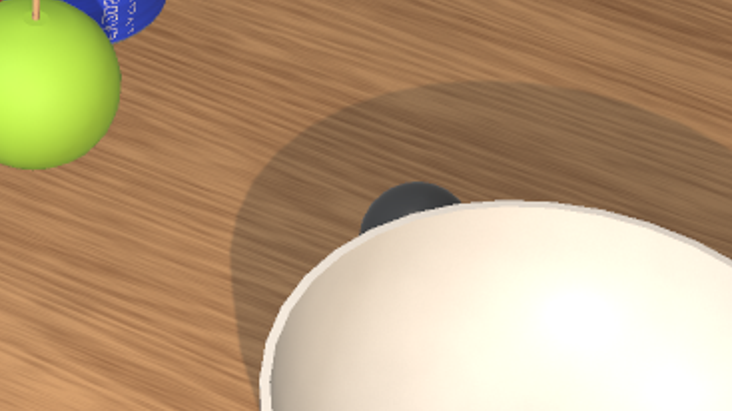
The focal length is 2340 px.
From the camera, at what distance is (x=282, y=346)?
2.306ft

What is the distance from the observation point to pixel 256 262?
0.815 m

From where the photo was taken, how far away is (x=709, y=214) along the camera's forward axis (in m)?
0.865

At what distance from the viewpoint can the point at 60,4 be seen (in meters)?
0.819

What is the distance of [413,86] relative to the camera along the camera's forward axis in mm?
899

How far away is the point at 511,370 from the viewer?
0.769 meters

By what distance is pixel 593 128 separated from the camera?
894 mm

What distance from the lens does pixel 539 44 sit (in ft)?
3.048

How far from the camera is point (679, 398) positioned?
0.761m
